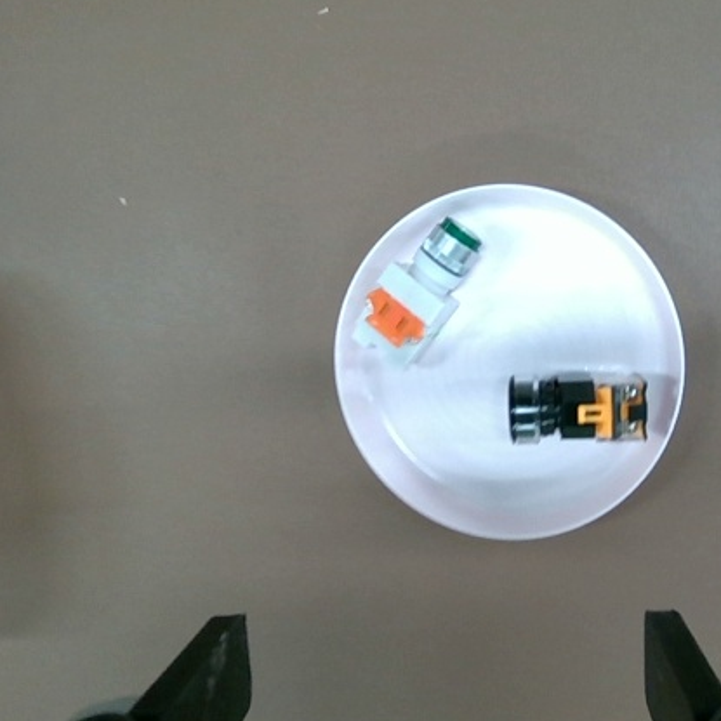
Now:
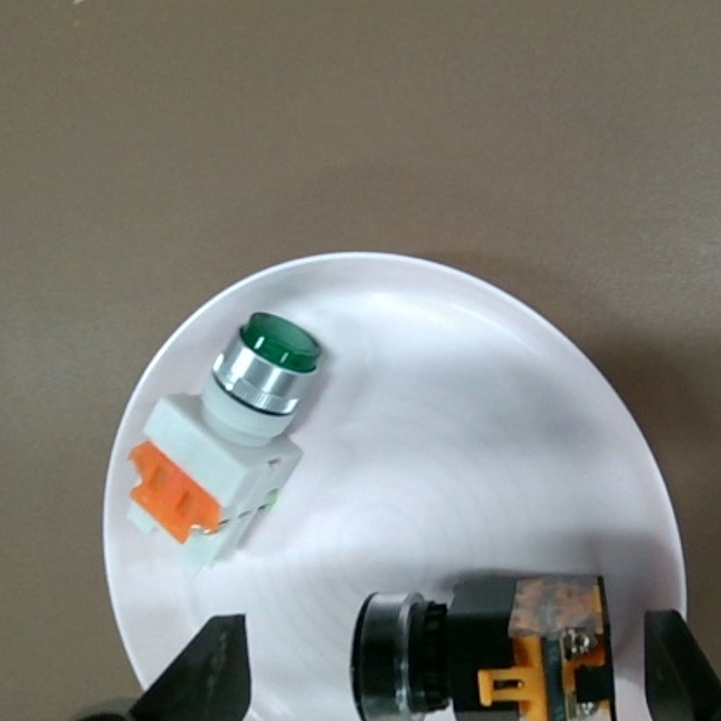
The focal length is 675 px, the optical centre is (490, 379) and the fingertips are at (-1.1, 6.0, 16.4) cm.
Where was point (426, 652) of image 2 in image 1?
[548, 401]
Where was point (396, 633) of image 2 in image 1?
[532, 392]
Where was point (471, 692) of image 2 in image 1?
[573, 417]
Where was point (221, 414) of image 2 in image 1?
[429, 272]
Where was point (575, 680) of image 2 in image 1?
[628, 412]
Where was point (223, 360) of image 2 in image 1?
[430, 242]
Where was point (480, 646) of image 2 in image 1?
[578, 394]
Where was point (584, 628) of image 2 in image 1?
[633, 385]
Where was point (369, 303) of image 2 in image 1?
[509, 216]
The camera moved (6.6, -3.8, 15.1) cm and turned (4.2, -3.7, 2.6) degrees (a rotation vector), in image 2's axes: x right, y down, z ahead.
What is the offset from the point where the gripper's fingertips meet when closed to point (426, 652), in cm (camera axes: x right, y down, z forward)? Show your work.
Same point in image 1: (548, 401)
Lens distortion: small
With the camera's turn undone = (548, 401) rotated by (-4.2, 3.7, -2.6) degrees = (595, 447)
Shift in y = 447 - 652 = -205 px
Pixels from centre = 447 - 379 = 68 px
Depth = (focal length * move down - pixels from centre * move ahead) / shift = (675 * (-3.8) - 68 * 15.1) / (-205) = (-2565 - 1026.8) / (-205) = -3591.8 / (-205) = 17.5 cm
Right of the camera = (x - centre x) * depth / focal length = (426 - 490) * 17.5 / 675 = -1.7 cm
Down from the camera = (y - centre y) * depth / focal length = (652 - 379) * 17.5 / 675 = 7.1 cm
From the fingertips = (right, down, depth) - fingertips = (-1.7, 7.1, 17.5) - (-1.1, 6.0, 16.4) = (-0.6, 1.1, 1.1) cm
If I closed now, would that point be between the fingertips? maybe
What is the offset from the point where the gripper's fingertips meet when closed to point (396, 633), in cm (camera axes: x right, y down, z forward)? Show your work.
Same point in image 1: (532, 392)
Lens distortion: small
With the camera's turn undone = (532, 392) rotated by (-4.2, 3.7, -2.6) degrees = (578, 439)
Shift in y = 439 - 633 = -194 px
Pixels from centre = 439 - 379 = 60 px
Depth = (focal length * move down - pixels from centre * move ahead) / shift = (675 * (-3.8) - 60 * 15.1) / (-194) = (-2565 - 906) / (-194) = -3471 / (-194) = 17.9 cm
Right of the camera = (x - centre x) * depth / focal length = (396 - 490) * 17.9 / 675 = -2.5 cm
Down from the camera = (y - centre y) * depth / focal length = (633 - 379) * 17.9 / 675 = 6.7 cm
From the fingertips = (right, down, depth) - fingertips = (-2.5, 6.7, 17.9) - (-1.1, 6.0, 16.4) = (-1.4, 0.7, 1.5) cm
If I closed now, would that point be between the fingertips? maybe
